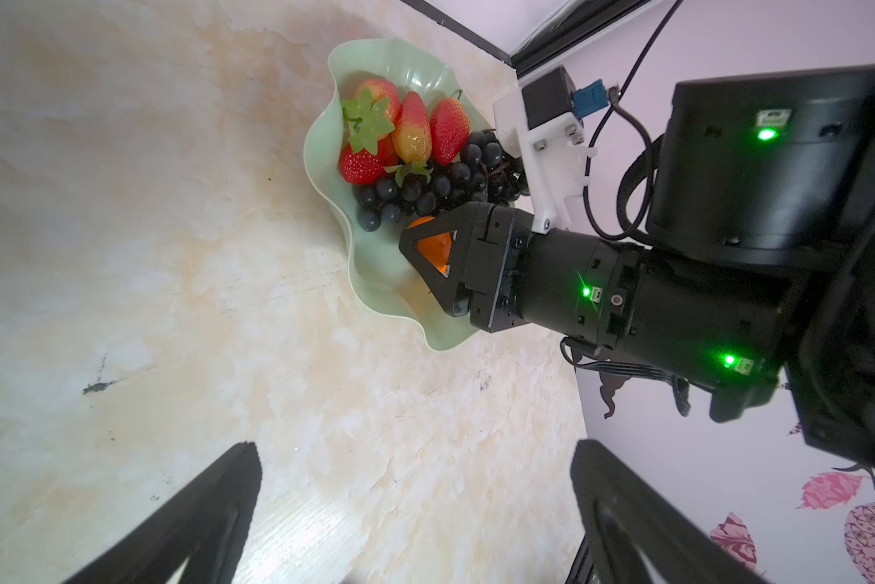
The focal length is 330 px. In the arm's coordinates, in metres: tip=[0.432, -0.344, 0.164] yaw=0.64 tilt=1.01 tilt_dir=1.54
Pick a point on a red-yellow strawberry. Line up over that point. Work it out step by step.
Red-yellow strawberry: at (413, 131)
Where the gripper would land: (232, 414)
Error right in the picture ≈ 0.080 m
Error up in the picture ≈ 0.183 m
Picture right, in the arm's axes = (cos(yaw), sin(yaw)) = (cos(0.64), sin(0.64)) = (0.802, 0.597)
Picture up, in the arm's axes = (-sin(yaw), cos(yaw)) = (-0.597, 0.802)
Move = error right × picture right + error up × picture up = 0.080 × (0.802, 0.597) + 0.183 × (-0.597, 0.802) = (-0.045, 0.195) m
New position = tip + move = (0.432, -0.344) + (-0.045, 0.195) = (0.387, -0.149) m
Distance to move = √((-0.045)² + 0.195²) = 0.200 m
Lined up before moving (within 0.02 m)? 0.200 ≥ 0.02, so no
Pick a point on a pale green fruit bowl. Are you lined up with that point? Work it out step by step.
Pale green fruit bowl: at (423, 73)
Where the gripper would land: (232, 414)
Error right in the picture ≈ 0.099 m
Error up in the picture ≈ 0.249 m
Picture right, in the arm's axes = (cos(yaw), sin(yaw)) = (cos(0.64), sin(0.64)) = (0.802, 0.597)
Picture up, in the arm's axes = (-sin(yaw), cos(yaw)) = (-0.597, 0.802)
Move = error right × picture right + error up × picture up = 0.099 × (0.802, 0.597) + 0.249 × (-0.597, 0.802) = (-0.069, 0.259) m
New position = tip + move = (0.432, -0.344) + (-0.069, 0.259) = (0.363, -0.085) m
Distance to move = √((-0.069)² + 0.259²) = 0.268 m
Lined up (within 0.02 m)? 0.268 ≥ 0.02, so no
